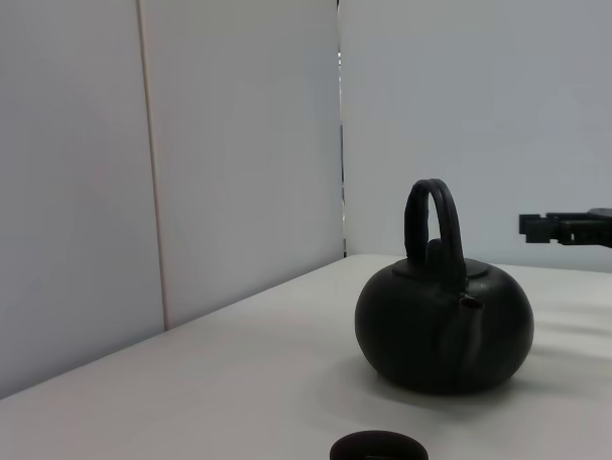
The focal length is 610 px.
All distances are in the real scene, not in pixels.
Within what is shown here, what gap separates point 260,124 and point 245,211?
0.362 feet

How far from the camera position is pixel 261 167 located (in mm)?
769

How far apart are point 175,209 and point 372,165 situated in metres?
0.373

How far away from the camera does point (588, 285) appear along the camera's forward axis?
72.6 centimetres

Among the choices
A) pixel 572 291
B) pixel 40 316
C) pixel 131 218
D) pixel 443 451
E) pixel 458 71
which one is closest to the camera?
pixel 443 451

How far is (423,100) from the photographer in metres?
0.865

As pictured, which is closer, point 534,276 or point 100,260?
point 100,260

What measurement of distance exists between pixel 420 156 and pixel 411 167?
0.021 metres

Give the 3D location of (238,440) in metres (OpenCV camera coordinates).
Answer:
(-0.044, 0.138, 0.403)

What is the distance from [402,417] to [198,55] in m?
0.433

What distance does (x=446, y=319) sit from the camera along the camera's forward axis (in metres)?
0.408

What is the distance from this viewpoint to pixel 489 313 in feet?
1.383

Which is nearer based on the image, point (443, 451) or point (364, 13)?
point (443, 451)

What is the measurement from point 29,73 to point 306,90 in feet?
1.371

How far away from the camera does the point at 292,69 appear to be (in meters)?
0.814

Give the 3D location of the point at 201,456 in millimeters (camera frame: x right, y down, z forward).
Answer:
(-66, 142, 384)

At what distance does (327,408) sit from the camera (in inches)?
17.41

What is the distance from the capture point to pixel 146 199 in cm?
60.9

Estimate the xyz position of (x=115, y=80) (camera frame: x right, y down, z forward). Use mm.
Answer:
(-176, -138, 568)

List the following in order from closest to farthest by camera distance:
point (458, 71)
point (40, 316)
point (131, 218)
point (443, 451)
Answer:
point (443, 451) → point (40, 316) → point (131, 218) → point (458, 71)

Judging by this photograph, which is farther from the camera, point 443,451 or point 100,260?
point 100,260

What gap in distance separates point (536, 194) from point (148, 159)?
19.75 inches

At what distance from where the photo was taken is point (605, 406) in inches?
16.80
